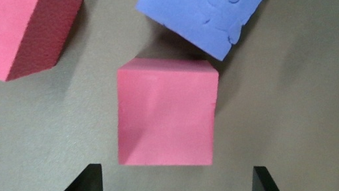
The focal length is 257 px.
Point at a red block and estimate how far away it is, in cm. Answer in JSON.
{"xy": [167, 112], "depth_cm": 15.4}
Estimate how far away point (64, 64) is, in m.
0.20
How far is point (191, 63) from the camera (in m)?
0.18
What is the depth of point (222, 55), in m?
0.15
